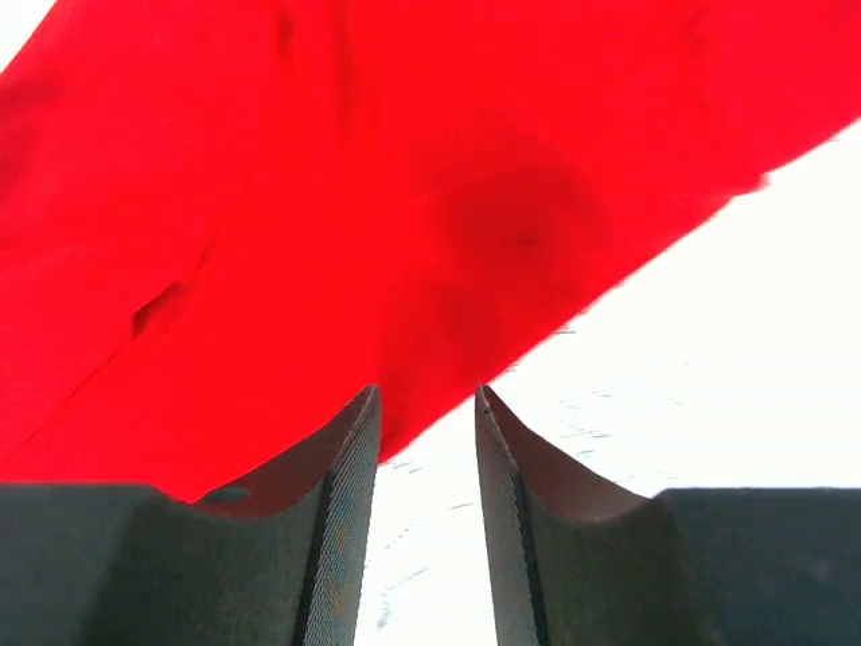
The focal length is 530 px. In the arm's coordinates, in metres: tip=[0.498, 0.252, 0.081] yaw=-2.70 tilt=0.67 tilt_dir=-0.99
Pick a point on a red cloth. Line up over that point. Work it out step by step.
Red cloth: pixel (276, 207)
Going straight down, the gripper lands at: (444, 348)
Offset right in the picture: about -0.063 m
Offset up in the picture: about 0.054 m
Picture right, in the arm's axes = (cos(yaw), sin(yaw)) = (cos(-2.70), sin(-2.70)) = (-0.904, -0.427)
Picture up, in the arm's axes = (-sin(yaw), cos(yaw)) = (0.427, -0.904)
Move = offset right * picture right + offset up * picture up = -0.063 * (-0.904, -0.427) + 0.054 * (0.427, -0.904) = (0.080, -0.022) m
Target = tip + move = (0.498, 0.252) + (0.080, -0.022) = (0.578, 0.230) m
Distance to move = sqrt(0.080^2 + (-0.022)^2) = 0.083 m
Lined up before the move (within 0.02 m)? 0.083 >= 0.02, so no
